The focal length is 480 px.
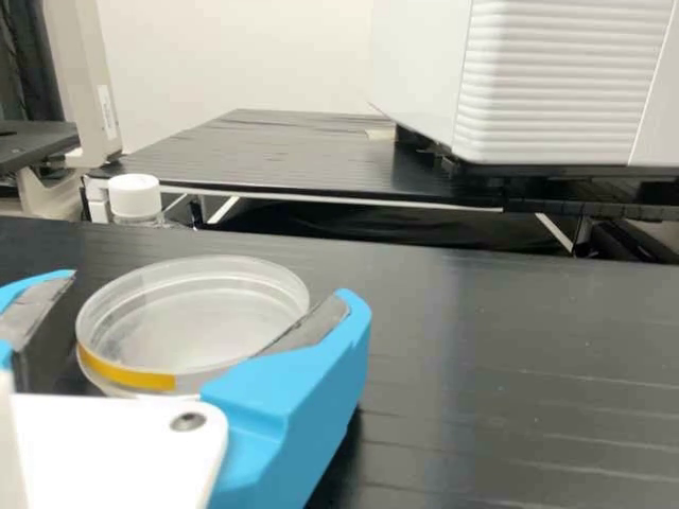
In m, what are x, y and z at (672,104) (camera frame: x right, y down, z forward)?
(0.268, -0.120, 0.385)

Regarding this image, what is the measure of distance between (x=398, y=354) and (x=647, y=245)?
1.699 feet

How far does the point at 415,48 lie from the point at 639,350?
0.407 metres

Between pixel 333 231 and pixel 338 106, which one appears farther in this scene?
pixel 338 106

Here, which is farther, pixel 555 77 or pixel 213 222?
pixel 213 222

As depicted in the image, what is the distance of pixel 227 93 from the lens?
1282 mm

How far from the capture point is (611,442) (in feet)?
0.569

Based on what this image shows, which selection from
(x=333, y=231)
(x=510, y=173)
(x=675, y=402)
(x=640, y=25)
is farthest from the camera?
(x=333, y=231)

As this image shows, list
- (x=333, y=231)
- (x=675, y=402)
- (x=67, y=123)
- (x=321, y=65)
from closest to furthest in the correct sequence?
1. (x=675, y=402)
2. (x=67, y=123)
3. (x=333, y=231)
4. (x=321, y=65)

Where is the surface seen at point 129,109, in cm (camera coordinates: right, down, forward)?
(-57.5, -39.6, 132.4)

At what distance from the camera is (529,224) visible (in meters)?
0.937

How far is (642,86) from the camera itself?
37.6cm

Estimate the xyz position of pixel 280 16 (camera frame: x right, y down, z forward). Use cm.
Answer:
(-14.4, -58.7, 118.9)

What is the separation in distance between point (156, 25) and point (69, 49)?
853 millimetres

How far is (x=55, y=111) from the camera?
1395 mm

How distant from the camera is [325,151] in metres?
0.664

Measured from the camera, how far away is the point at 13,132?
1.839 ft

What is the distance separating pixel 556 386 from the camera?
0.202 metres

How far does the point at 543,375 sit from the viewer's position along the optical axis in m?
0.209

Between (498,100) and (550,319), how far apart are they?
0.198 meters

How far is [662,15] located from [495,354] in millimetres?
309

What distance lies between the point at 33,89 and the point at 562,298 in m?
1.582

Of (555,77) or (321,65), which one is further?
(321,65)
